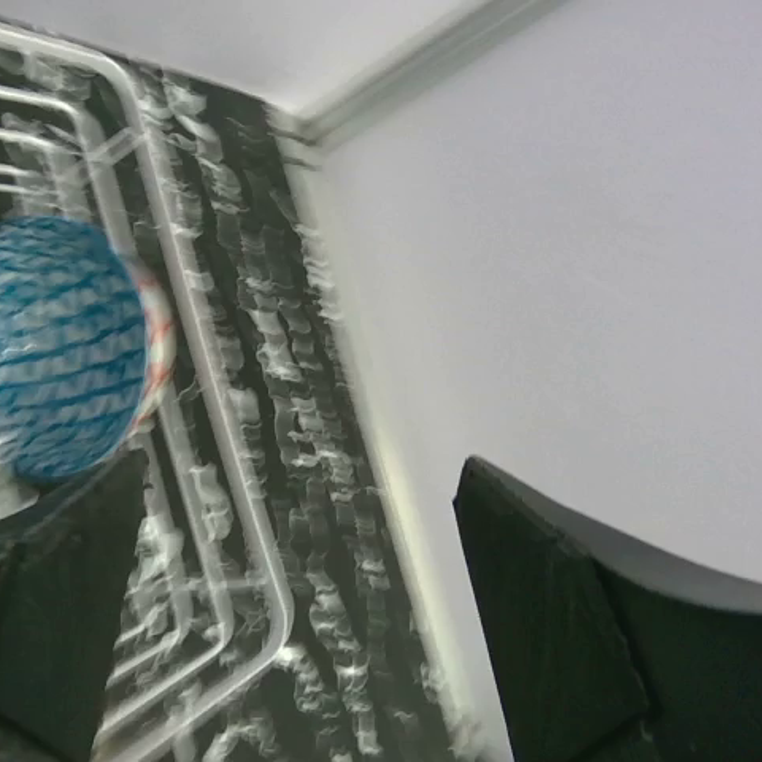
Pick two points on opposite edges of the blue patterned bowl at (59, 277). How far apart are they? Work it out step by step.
Actual size ~ 12.4 cm
Opposite edges: (40, 218), (40, 480)
Size in the image = 480 - 218 = 262 px
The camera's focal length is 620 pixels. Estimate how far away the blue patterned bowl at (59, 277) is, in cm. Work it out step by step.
Distance from the camera = focal length * actual size / size in the image = 620 * 12.4 / 262 = 29.3 cm
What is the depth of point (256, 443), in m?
0.478
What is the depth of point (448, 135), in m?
0.599
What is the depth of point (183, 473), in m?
0.423
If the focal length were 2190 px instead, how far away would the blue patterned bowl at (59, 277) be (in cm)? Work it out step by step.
Distance from the camera = focal length * actual size / size in the image = 2190 * 12.4 / 262 = 103.6 cm
